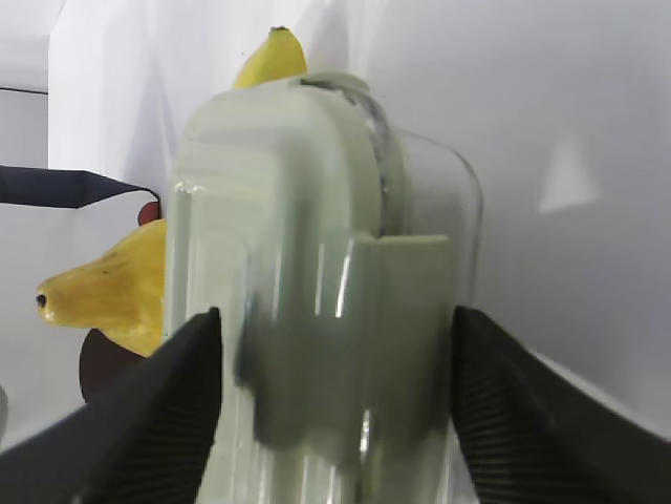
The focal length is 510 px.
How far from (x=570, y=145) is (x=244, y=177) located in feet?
0.248

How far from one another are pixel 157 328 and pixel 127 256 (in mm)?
37

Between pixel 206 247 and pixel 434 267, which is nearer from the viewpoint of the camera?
pixel 434 267

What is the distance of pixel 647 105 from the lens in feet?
0.348

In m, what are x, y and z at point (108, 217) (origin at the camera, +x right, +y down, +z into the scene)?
(-0.158, -0.010, 0.357)

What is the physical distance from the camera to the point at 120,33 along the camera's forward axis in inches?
18.61

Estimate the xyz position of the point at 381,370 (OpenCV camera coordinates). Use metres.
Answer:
(0.008, 0.026, 0.098)

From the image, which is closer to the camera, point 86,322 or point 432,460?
point 432,460

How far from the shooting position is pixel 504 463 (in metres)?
0.087

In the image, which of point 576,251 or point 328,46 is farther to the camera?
point 328,46

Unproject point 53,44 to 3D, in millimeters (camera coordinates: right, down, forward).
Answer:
(-448, -297, 819)

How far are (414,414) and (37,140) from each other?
125.7cm

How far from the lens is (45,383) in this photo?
0.289m

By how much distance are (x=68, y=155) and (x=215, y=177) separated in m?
0.670

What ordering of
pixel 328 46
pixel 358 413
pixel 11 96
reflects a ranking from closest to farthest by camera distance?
pixel 358 413, pixel 328 46, pixel 11 96

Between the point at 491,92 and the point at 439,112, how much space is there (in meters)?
0.019

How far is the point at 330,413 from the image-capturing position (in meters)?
0.099

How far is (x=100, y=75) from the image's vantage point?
545 mm

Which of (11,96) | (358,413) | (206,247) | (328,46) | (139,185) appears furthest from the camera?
(11,96)

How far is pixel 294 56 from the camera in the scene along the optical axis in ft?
0.640

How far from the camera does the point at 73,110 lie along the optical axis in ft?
2.218

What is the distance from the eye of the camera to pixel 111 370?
315mm

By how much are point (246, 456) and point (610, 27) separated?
123 millimetres
